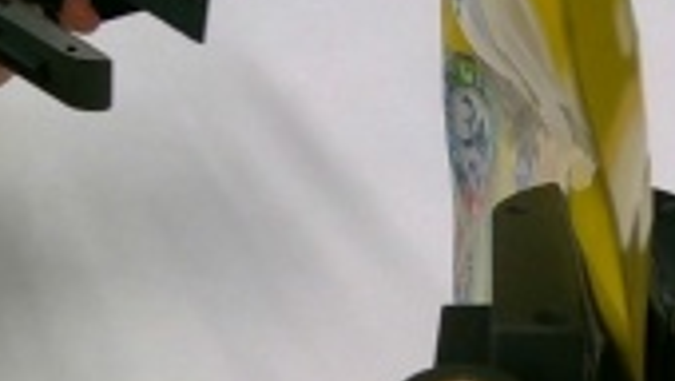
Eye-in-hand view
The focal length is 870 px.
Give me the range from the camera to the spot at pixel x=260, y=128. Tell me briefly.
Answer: The spot at pixel x=260, y=128 sits 20.7 inches from the camera.
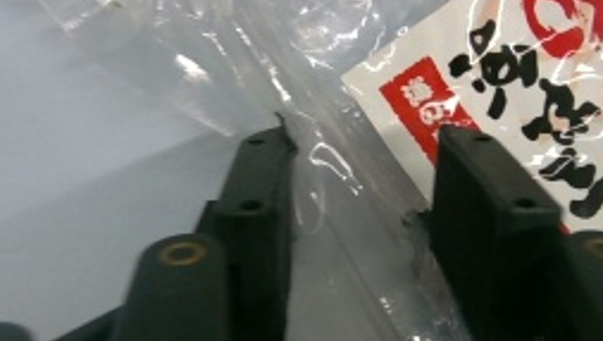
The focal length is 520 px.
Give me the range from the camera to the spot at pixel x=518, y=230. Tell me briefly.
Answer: The spot at pixel x=518, y=230 sits 2.7 inches from the camera.
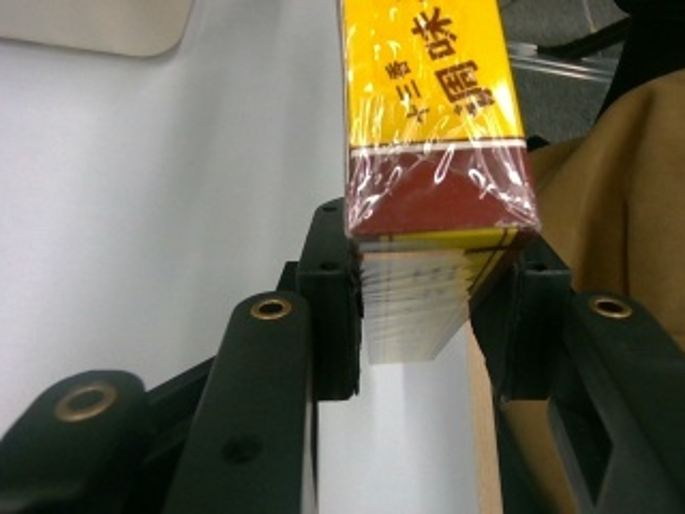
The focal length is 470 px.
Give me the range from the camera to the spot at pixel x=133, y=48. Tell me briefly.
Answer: The spot at pixel x=133, y=48 sits 10.2 inches from the camera.
